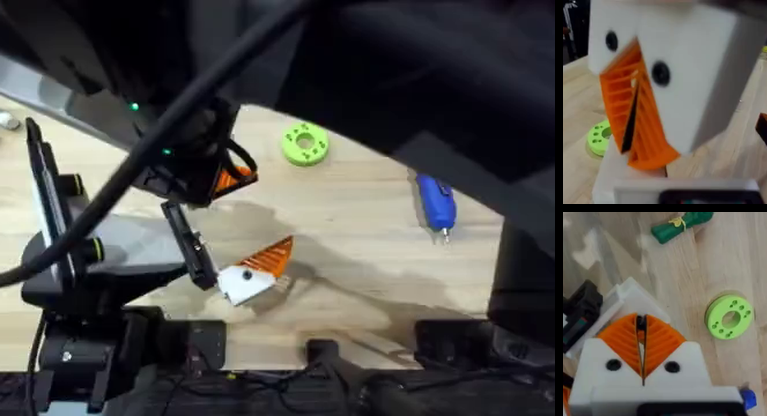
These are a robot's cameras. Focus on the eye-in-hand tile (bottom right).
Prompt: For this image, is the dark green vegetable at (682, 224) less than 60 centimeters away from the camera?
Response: Yes.

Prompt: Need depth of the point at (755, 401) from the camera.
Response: 51.2 centimeters.

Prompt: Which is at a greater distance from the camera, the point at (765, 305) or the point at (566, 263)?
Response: The point at (765, 305).

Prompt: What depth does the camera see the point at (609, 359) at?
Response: 13.7 centimeters.

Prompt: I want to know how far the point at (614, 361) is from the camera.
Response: 13.6 centimeters.

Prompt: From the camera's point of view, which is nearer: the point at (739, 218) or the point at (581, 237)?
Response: The point at (581, 237).

